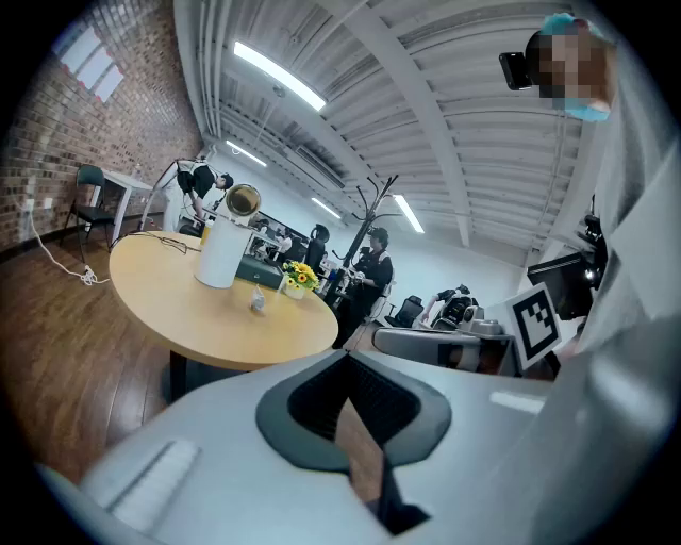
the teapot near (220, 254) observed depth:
0.43 m
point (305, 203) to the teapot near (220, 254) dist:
5.02 m
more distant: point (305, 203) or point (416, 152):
point (305, 203)
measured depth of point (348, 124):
1.96 m
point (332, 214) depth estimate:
4.92 m
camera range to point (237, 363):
0.25 m
